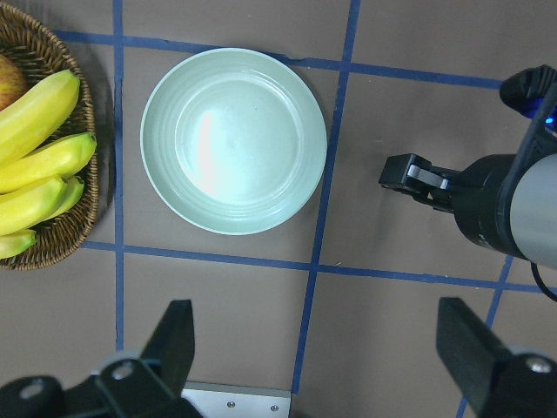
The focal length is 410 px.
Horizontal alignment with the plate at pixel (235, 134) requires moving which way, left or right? left
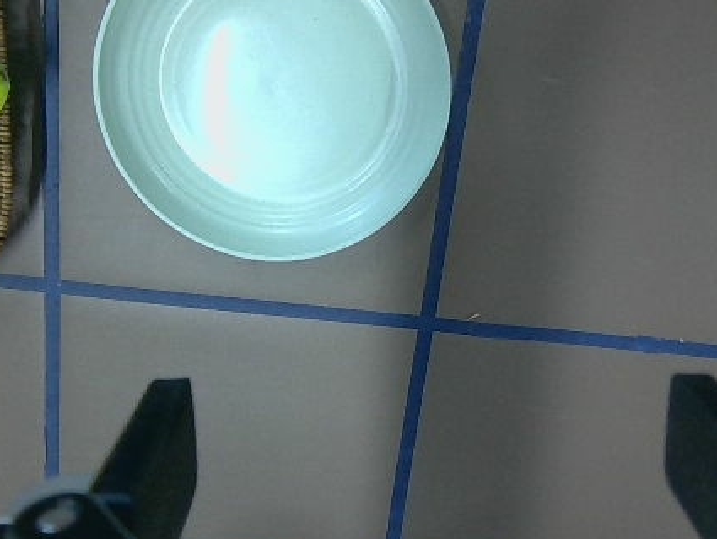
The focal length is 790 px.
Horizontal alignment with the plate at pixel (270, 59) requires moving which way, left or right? left
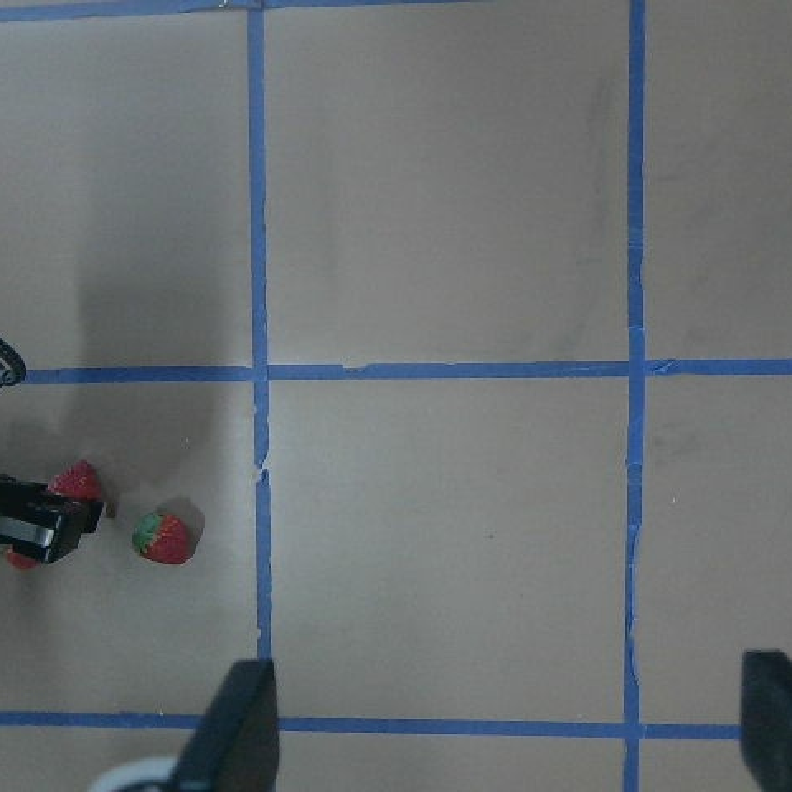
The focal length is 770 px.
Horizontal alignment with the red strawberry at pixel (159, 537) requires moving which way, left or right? left
